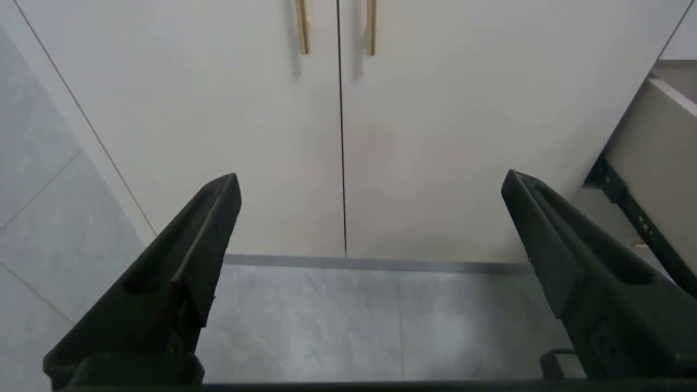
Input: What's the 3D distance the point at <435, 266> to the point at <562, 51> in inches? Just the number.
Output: 23.0
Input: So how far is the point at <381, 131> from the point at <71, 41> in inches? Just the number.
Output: 18.3
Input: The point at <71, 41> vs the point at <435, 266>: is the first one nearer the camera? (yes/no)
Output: yes
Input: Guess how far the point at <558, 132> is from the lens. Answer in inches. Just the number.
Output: 22.1
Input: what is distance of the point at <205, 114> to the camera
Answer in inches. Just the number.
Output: 22.3
